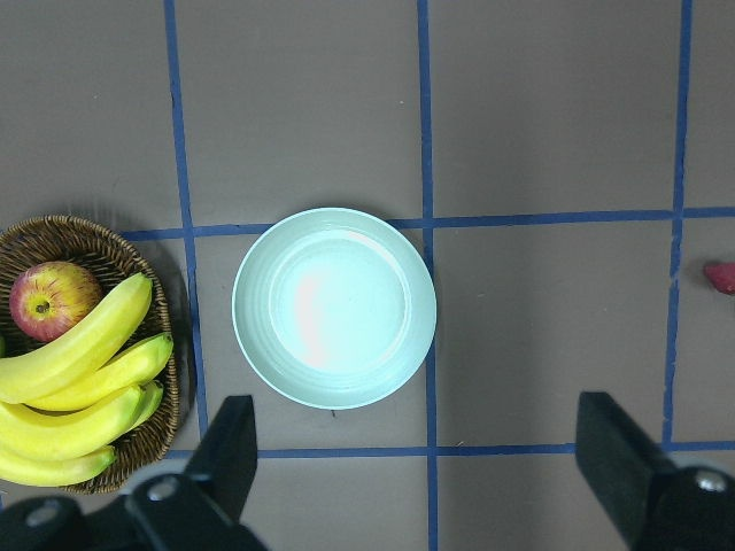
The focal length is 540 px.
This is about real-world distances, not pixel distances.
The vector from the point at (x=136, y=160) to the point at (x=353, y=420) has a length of 34cm.
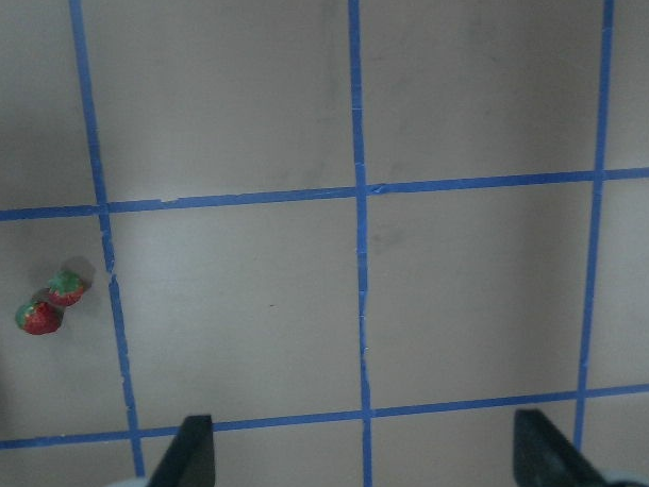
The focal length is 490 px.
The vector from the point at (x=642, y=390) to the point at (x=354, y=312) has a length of 34cm.
